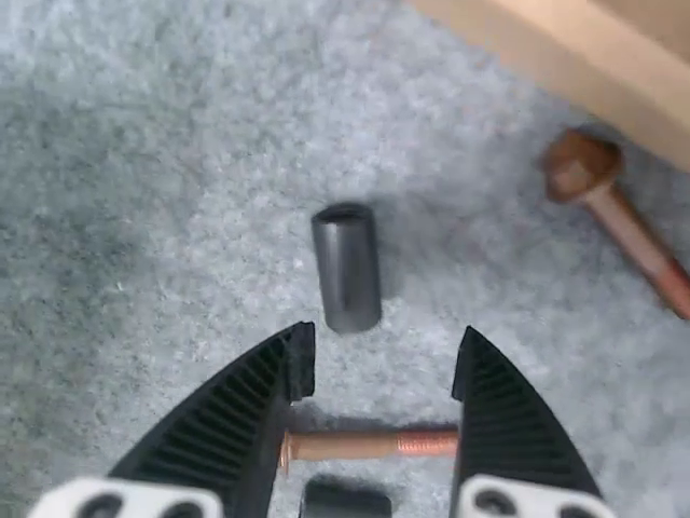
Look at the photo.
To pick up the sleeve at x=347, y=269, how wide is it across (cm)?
1.7 centimeters
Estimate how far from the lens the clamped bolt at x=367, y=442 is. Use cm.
17.1 centimeters
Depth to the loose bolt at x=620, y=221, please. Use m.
0.134 meters
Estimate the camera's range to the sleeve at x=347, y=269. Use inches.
5.3 inches
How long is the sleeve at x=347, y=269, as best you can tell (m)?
0.038 meters
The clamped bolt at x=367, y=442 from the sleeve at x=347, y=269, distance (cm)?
7.2 centimeters
